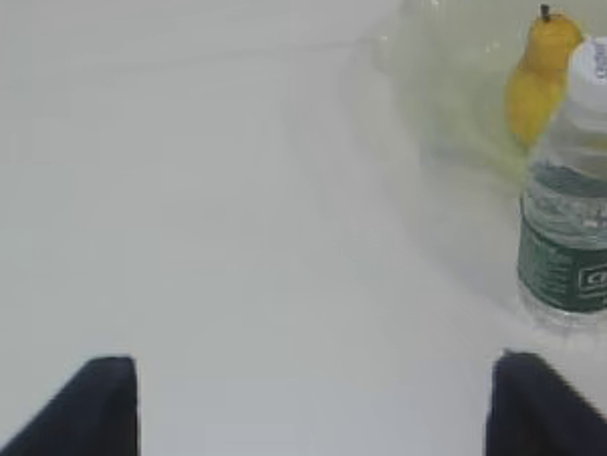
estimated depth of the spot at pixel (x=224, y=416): 54 centimeters.
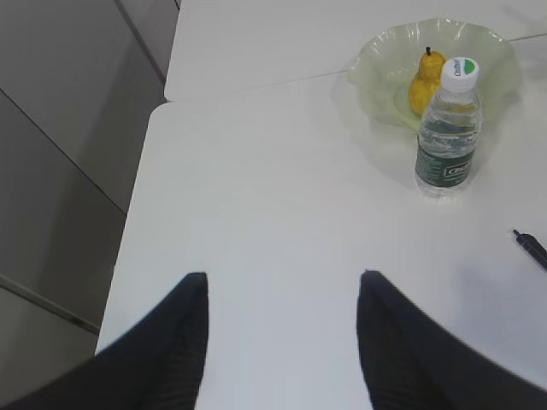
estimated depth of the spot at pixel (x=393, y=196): 53 centimeters.
